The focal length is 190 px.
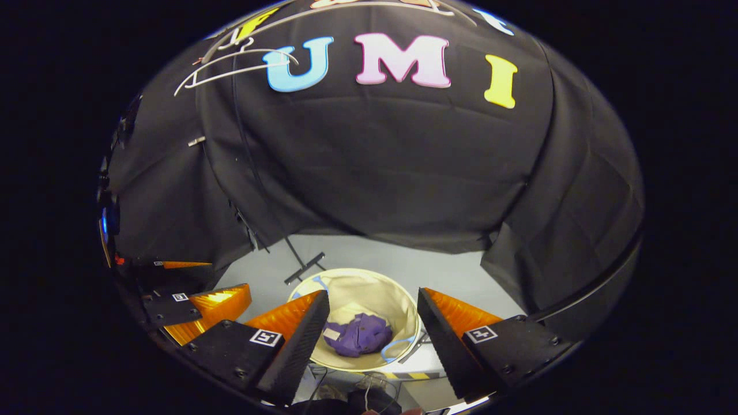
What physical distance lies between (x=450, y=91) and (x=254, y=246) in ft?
4.711

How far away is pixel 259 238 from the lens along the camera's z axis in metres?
1.029

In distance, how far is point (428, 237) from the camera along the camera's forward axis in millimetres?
1082

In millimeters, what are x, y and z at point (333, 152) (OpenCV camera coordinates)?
(-154, -283, 727)

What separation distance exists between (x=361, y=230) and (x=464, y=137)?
789mm

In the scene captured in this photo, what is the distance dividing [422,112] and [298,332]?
0.717 metres

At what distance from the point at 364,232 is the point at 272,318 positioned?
1008mm

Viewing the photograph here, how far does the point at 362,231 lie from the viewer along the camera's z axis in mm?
1094

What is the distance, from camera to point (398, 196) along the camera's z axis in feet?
2.837

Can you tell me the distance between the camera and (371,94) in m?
0.529

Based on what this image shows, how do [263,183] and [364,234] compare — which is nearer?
[263,183]

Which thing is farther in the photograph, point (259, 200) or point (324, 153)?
point (259, 200)

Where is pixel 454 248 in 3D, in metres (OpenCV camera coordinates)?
(0.546, 0.271, 1.099)

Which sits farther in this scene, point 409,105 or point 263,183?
point 263,183

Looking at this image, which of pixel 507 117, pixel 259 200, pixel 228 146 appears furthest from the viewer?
pixel 259 200

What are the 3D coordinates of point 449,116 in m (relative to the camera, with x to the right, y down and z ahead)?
(0.288, -0.395, 0.547)

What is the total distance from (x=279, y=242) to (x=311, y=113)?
91.2 cm

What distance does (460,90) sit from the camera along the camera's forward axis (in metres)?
0.459

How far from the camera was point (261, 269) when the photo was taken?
94.2 centimetres

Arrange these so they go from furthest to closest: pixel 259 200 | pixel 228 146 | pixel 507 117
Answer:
pixel 259 200, pixel 228 146, pixel 507 117

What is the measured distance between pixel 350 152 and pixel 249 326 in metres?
0.740

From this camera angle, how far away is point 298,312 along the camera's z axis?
10.7 cm

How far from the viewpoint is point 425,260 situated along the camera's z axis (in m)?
1.077
